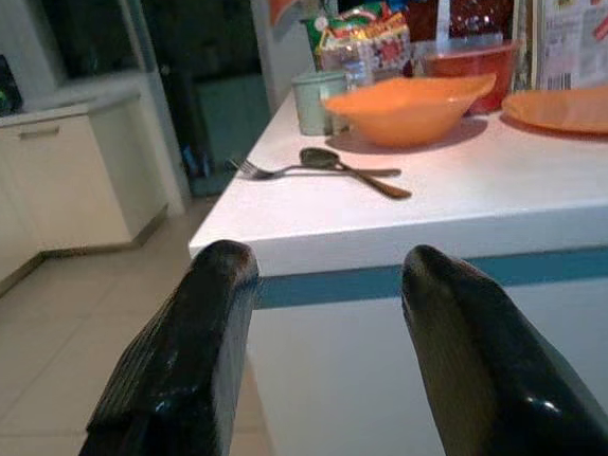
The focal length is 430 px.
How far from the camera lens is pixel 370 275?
0.356 metres

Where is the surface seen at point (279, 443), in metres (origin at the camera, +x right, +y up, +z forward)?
(-0.026, -0.231, 0.458)

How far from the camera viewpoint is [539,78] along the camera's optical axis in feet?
1.946

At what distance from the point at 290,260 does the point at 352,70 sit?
0.453 meters

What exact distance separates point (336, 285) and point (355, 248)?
0.047 m

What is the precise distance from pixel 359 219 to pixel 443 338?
0.880 feet

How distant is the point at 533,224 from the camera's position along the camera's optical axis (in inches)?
12.51

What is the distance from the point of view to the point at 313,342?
395mm

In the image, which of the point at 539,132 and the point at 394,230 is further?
the point at 539,132

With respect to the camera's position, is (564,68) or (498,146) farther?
(564,68)

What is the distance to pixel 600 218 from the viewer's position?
1.028 feet

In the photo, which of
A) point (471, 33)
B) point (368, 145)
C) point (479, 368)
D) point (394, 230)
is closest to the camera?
point (479, 368)

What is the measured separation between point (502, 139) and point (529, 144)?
1.35 inches

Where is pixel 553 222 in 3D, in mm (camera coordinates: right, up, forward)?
(183, 4, 316)

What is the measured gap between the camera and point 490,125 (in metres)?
0.535

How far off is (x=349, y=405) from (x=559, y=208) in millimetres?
261

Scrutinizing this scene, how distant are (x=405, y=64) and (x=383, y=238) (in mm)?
455

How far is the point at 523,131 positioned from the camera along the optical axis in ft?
1.610

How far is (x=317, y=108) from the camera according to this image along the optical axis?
1.985ft

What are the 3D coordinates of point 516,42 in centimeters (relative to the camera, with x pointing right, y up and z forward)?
(27.8, 24.3, 56.2)

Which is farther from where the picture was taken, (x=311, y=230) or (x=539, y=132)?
(x=539, y=132)

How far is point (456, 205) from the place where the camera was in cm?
34.3

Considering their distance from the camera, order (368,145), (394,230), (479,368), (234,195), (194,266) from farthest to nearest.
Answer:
(368,145) > (234,195) > (394,230) > (194,266) > (479,368)
